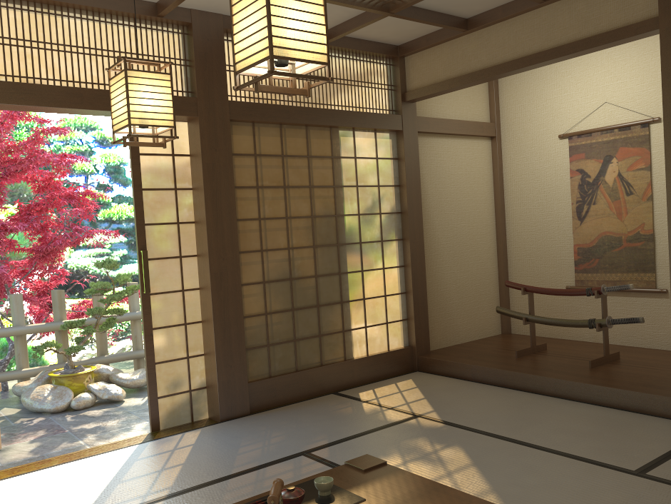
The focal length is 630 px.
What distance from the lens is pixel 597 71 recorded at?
5806 mm

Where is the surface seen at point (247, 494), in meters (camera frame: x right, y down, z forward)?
(-0.46, 1.26, 3.29)

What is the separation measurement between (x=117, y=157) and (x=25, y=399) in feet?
18.6

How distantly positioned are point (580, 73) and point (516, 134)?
87 cm

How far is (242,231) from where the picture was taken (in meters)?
4.87

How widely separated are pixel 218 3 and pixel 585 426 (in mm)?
3771

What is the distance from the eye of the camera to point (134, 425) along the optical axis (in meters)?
5.04

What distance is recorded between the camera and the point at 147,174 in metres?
4.53

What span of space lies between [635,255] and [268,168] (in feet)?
10.9

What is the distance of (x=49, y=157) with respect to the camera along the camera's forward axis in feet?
21.3

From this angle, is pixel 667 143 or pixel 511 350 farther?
pixel 511 350

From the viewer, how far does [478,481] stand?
3.27 meters

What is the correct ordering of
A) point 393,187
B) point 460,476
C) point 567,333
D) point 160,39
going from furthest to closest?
point 567,333
point 393,187
point 160,39
point 460,476

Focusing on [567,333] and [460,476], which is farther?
[567,333]

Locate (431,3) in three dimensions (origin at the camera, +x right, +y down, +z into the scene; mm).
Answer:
(722, -1859, 4759)

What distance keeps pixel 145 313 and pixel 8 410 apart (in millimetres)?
2330

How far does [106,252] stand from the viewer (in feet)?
34.0

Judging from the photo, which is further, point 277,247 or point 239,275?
point 277,247

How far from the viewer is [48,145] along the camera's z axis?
993 cm

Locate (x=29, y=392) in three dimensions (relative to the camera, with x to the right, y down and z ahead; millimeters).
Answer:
(-2775, 1277, 5711)

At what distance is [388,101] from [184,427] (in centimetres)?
333

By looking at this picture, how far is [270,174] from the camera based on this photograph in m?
5.03

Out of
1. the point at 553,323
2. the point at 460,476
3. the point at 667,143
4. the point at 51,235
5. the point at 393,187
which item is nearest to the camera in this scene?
the point at 460,476
